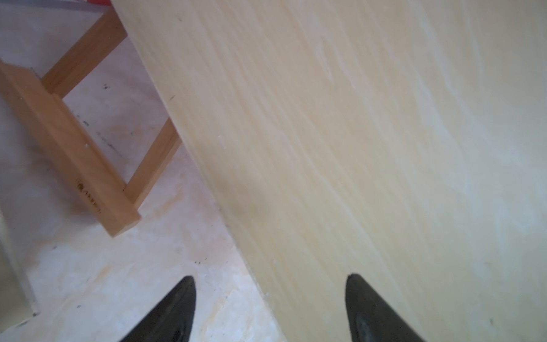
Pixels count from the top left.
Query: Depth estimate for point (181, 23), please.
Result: Close to 15 cm.
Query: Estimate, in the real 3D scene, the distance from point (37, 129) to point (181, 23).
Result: Roughly 18 cm.
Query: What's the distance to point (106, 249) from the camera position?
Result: It's 22 cm away.
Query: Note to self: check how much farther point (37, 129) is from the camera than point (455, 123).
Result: I'd say 6 cm.
